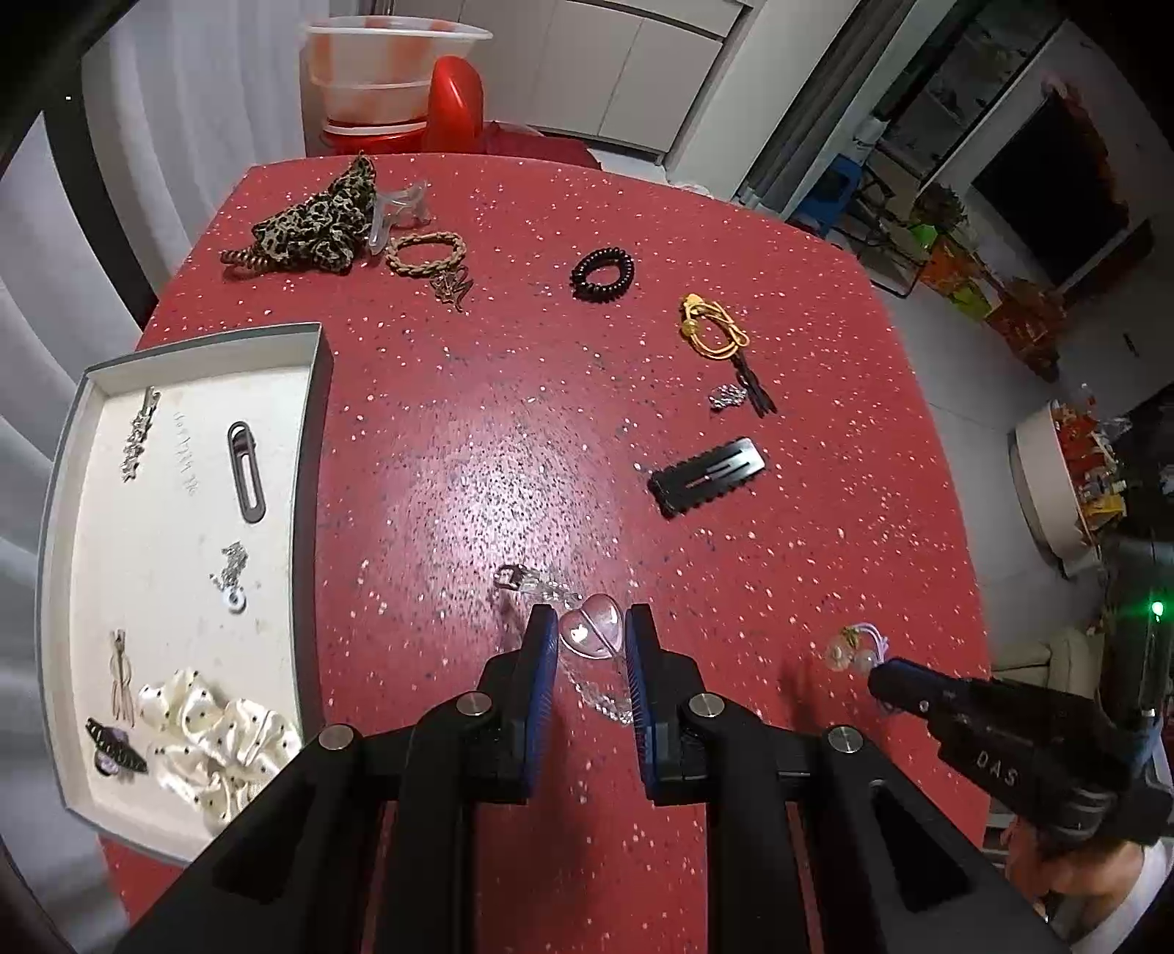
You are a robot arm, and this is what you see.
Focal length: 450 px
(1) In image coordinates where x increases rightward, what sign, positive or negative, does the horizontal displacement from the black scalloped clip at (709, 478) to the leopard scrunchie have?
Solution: negative
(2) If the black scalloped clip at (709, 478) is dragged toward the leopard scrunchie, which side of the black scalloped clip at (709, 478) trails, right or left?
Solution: right
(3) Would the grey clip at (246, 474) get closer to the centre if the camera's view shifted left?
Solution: yes
